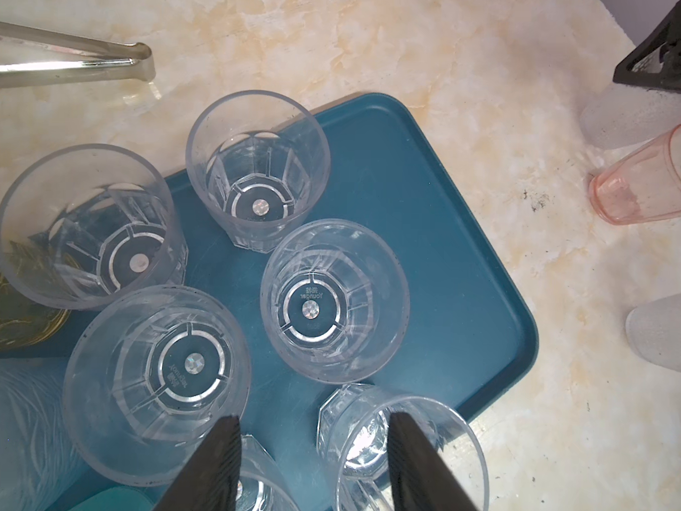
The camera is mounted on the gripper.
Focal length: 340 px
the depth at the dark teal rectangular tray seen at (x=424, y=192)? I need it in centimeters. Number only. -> 31.8
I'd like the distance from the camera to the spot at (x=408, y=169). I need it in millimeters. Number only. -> 320
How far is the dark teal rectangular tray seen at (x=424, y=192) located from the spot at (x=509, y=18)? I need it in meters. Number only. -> 0.251
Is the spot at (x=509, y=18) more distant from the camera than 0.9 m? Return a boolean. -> False
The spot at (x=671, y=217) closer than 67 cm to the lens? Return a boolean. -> True
